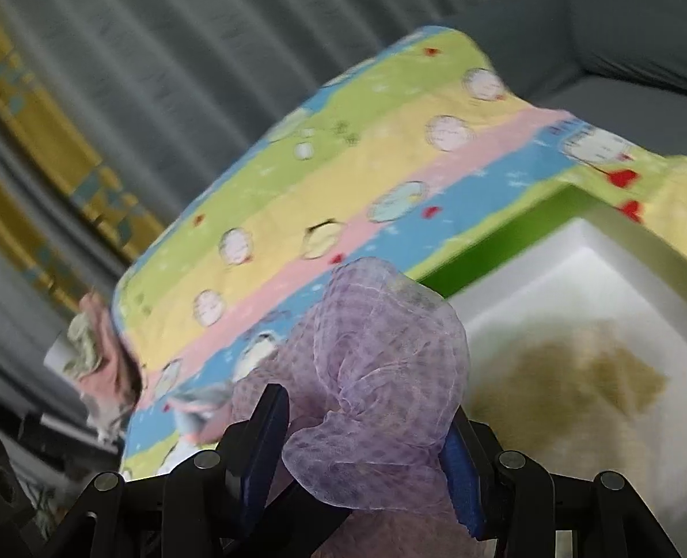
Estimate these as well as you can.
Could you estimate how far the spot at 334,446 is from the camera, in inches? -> 3.3 inches.
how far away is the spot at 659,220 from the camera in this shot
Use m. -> Close to 0.231 meters.
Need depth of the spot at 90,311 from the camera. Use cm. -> Looks like 73.8 centimeters.
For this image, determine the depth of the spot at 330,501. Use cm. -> Its depth is about 7.7 centimeters.
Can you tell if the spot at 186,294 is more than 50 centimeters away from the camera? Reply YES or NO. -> YES.
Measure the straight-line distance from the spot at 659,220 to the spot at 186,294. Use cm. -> About 79.3 centimeters apart.
